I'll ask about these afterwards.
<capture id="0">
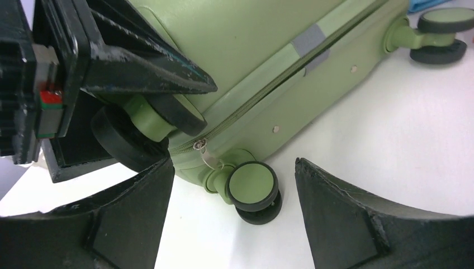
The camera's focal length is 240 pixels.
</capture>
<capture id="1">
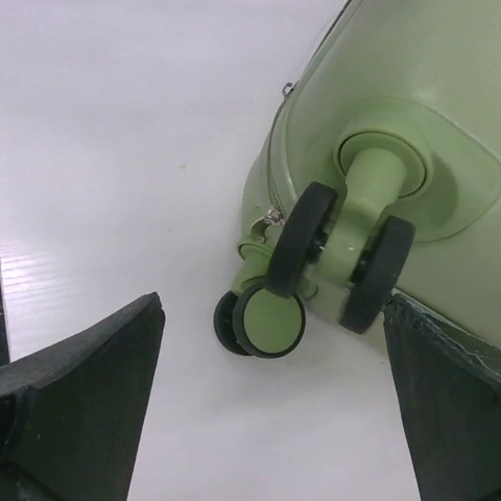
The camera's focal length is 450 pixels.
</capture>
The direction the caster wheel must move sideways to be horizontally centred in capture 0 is right.
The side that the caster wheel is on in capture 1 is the right.
